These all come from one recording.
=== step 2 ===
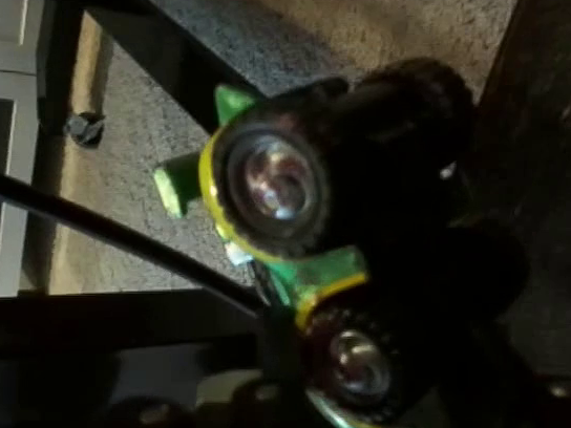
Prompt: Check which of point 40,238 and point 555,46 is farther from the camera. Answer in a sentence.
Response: For point 40,238 versus point 555,46, the deeper object is point 40,238.

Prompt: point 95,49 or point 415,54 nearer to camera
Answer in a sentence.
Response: Measured from the camera, the closer of point 95,49 and point 415,54 is point 415,54.

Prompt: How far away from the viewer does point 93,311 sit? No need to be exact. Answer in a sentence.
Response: From where the picture was taken, point 93,311 is about 408 millimeters away.

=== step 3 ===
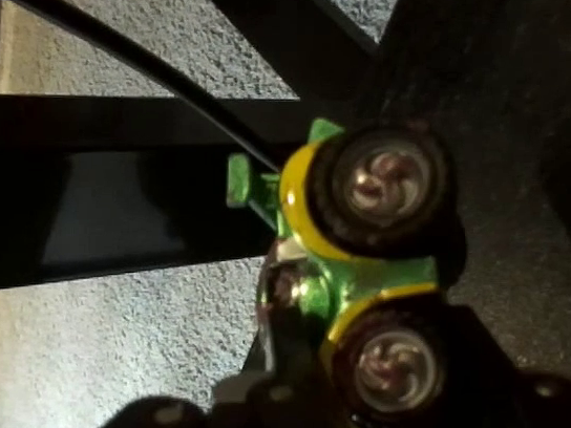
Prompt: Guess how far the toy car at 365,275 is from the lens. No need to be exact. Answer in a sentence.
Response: Seen from the camera, the toy car at 365,275 lies at a depth of 148 millimeters.

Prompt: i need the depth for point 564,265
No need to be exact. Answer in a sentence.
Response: From the lens, point 564,265 is about 215 millimeters away.

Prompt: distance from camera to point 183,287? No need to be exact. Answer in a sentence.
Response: Point 183,287 is at a depth of 1112 millimeters.

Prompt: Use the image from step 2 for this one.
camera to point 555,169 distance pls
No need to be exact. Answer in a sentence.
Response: Point 555,169 lies at roughly 226 millimeters from the camera.

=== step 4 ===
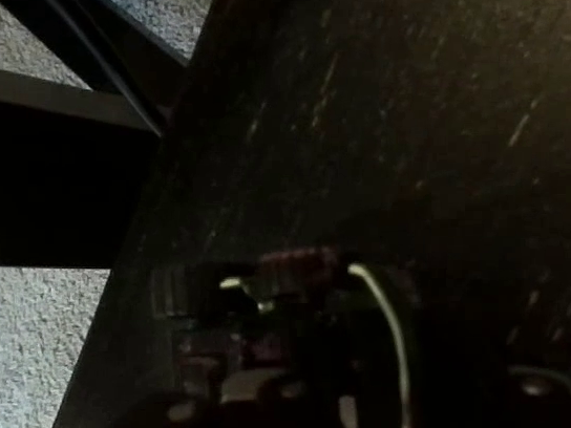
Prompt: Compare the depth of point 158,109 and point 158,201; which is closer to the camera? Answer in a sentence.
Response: Comparing point 158,109 with point 158,201, the nearer to the camera is point 158,201.

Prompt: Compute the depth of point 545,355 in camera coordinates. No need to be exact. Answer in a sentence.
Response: The camera depth at point 545,355 is 182 millimeters.

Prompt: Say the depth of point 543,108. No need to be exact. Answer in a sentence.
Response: Point 543,108 lies at roughly 186 millimeters from the camera.

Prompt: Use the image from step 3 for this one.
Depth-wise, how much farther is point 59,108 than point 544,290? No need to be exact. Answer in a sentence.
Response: Seen from the camera, point 59,108 lies further off than point 544,290 by about 184 millimeters.

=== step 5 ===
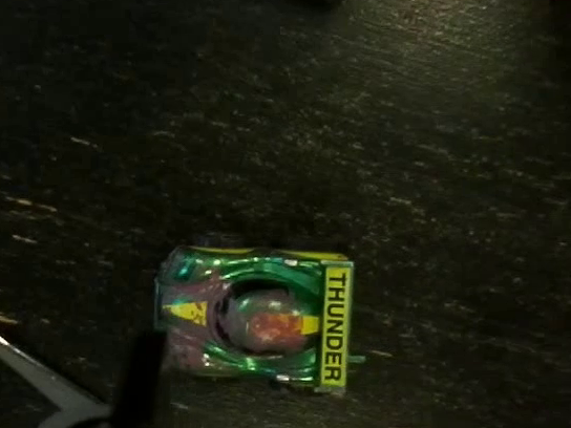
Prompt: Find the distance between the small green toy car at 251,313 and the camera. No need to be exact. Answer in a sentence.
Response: The small green toy car at 251,313 sits 291 millimeters from the camera.

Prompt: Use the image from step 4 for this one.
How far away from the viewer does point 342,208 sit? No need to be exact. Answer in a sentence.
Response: From the lens, point 342,208 is about 220 millimeters away.

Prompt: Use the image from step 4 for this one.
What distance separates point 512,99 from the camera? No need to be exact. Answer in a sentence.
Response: The camera depth at point 512,99 is 191 millimeters.

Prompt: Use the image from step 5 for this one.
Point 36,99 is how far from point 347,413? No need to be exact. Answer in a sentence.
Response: Measured in 3D, the distance from point 347,413 to point 36,99 is 194 millimeters.

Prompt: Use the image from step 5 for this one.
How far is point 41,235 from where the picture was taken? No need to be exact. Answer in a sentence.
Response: The camera sees point 41,235 at a depth of 330 millimeters.

